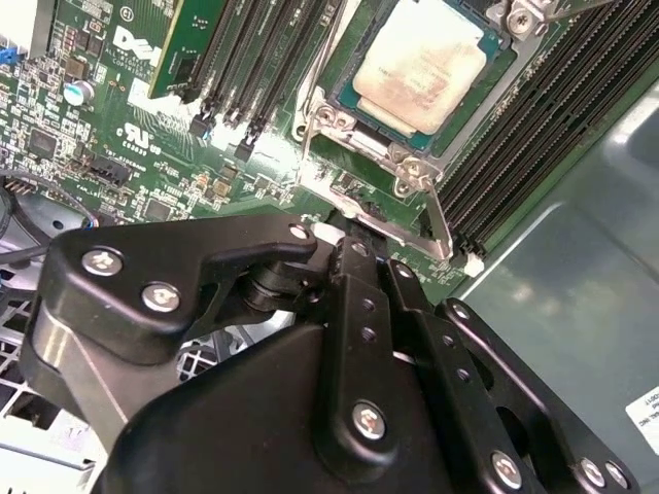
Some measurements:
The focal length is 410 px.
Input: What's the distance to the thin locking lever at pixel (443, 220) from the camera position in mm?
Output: 189 millimeters
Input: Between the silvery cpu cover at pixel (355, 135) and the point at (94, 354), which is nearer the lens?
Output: the point at (94, 354)
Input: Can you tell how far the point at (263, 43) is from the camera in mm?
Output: 163 millimeters
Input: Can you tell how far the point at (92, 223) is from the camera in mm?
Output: 191 millimeters
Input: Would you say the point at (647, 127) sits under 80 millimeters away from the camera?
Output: no
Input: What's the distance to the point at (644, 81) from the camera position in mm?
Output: 171 millimeters
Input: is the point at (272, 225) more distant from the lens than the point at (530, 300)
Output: no
